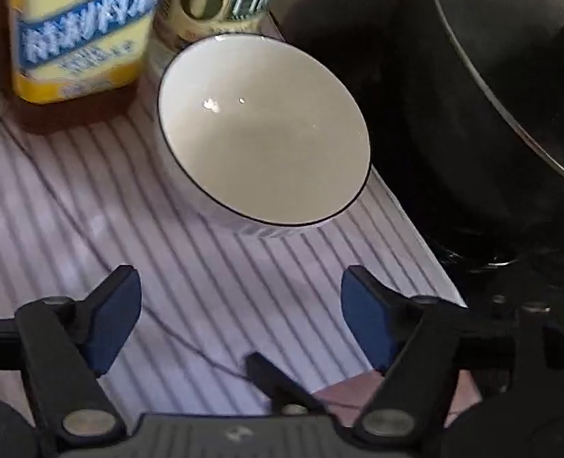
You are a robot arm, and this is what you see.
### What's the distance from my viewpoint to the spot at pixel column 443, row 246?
15.0 in.

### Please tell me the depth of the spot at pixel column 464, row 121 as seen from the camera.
12.0 in.

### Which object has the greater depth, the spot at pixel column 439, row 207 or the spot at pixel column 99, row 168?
The spot at pixel column 439, row 207.

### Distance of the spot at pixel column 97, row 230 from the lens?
10.4 in.

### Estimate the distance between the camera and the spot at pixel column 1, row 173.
9.9 in.

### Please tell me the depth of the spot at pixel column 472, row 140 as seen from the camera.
12.0 in.

